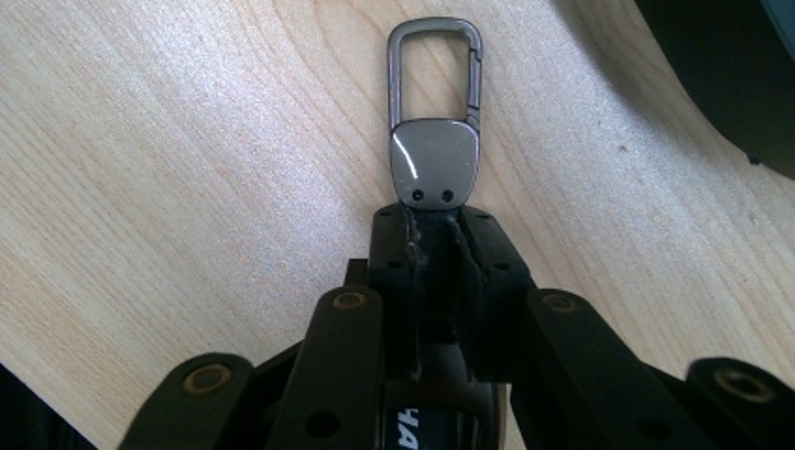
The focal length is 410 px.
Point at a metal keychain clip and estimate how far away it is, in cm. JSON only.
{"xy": [434, 145], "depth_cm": 7.8}
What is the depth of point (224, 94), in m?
0.099
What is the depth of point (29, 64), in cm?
9.8
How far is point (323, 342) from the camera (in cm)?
6.1
